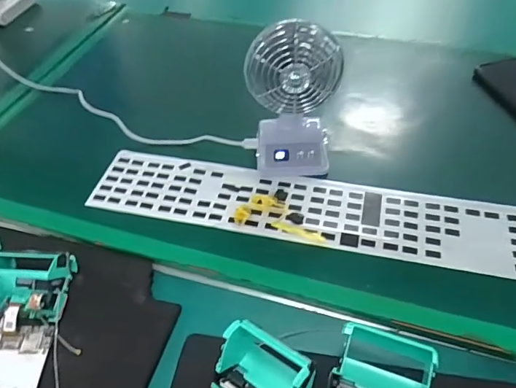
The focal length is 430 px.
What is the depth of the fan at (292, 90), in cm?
44.8
